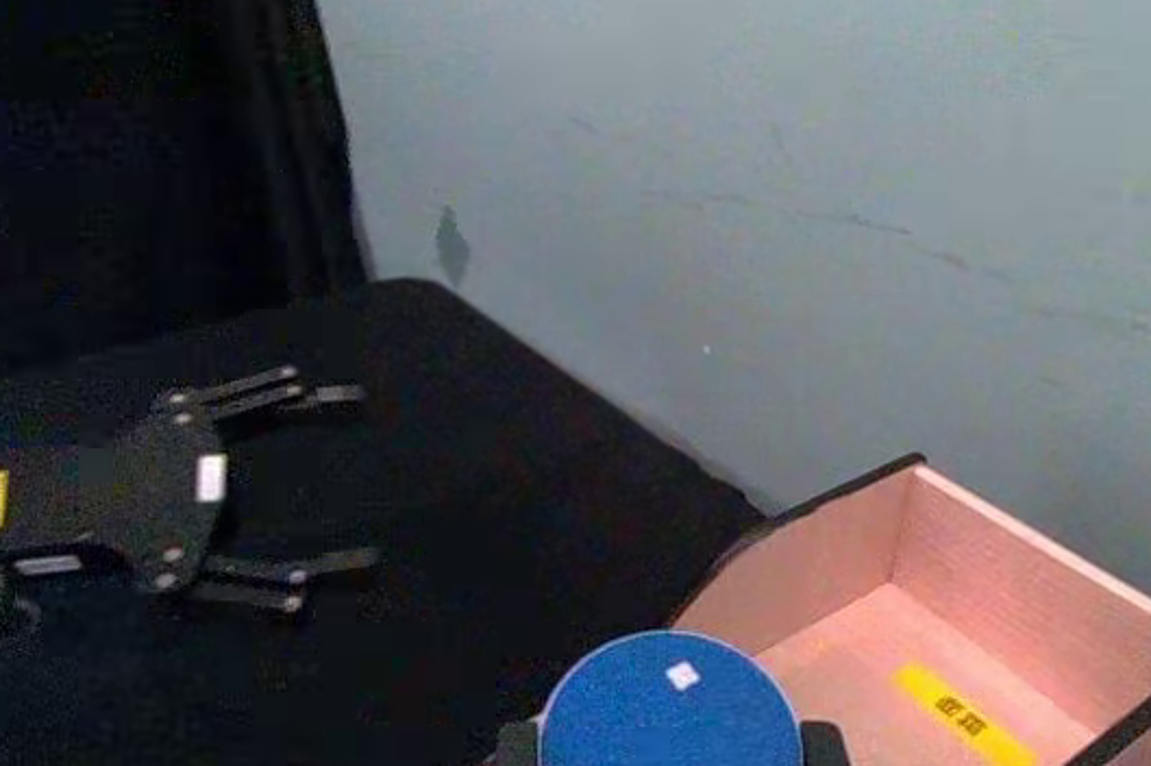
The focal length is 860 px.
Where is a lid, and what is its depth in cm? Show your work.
Pixel: (669, 751)
Opposite edges: (538, 755), (801, 755)
Apparent size = 801 - 538 = 263 px
True size ≈ 4.6 cm
Distance from the camera = focal length * true size / apparent size = 860 * 4.6 / 263 = 15.0 cm
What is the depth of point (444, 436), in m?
0.587
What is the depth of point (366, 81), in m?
0.776
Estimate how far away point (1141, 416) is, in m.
0.309
